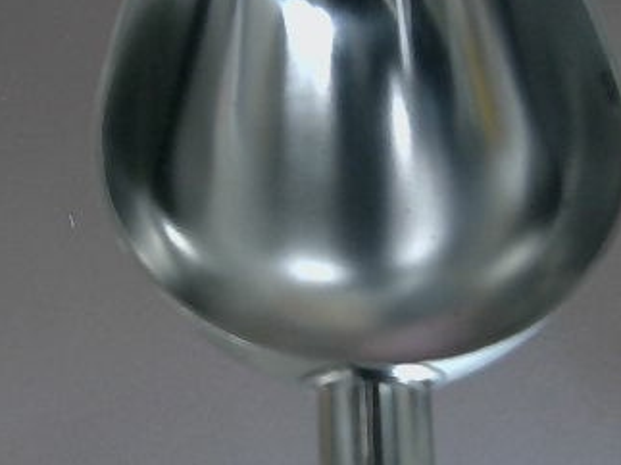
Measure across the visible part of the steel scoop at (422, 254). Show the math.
True span ≈ 7.5 cm
Opposite edges: (135, 254), (595, 254)
Span in the image = 595 - 135 = 460 px
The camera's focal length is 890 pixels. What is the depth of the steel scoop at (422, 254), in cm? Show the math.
Distance = focal length × true span / span in the image = 890 × 7.5 / 460 = 14.5 cm
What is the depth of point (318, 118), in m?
0.133
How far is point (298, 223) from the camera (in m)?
0.132
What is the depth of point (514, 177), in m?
0.136
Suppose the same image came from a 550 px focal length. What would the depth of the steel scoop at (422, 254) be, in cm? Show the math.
Distance = focal length × true span / span in the image = 550 × 7.5 / 460 = 9.0 cm
